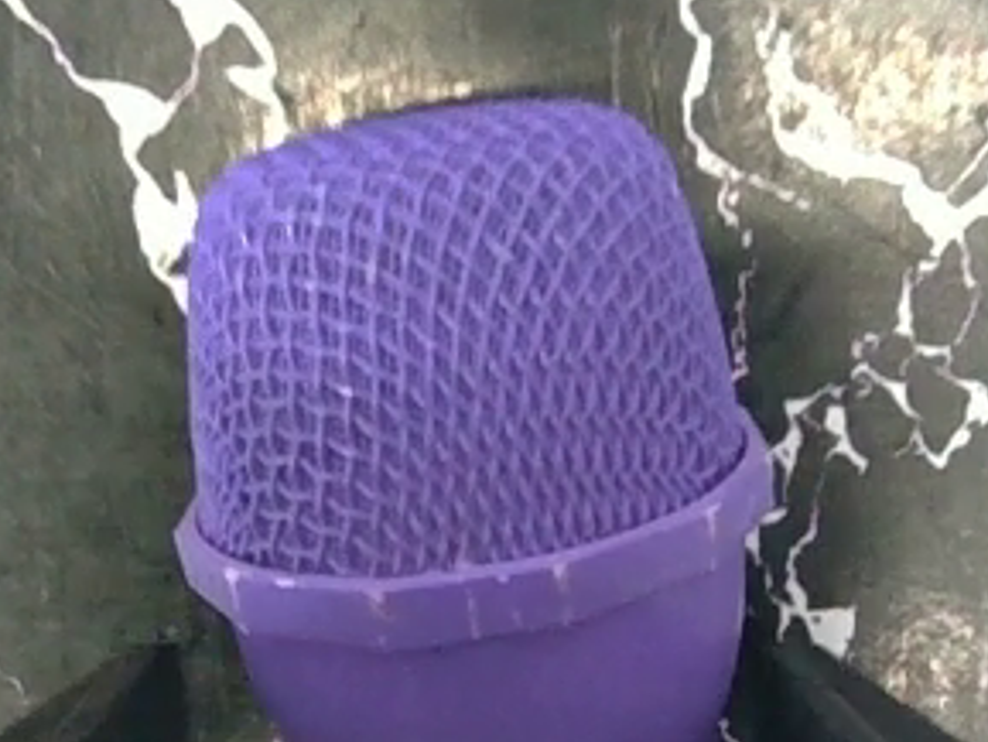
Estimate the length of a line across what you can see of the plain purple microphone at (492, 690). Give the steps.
True size ≈ 3.9 cm
Endpoints: (254, 690), (726, 690)
Apparent size = 726 - 254 = 472 px
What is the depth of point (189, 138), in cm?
14.6
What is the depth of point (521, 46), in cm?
14.2
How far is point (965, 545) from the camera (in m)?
0.154
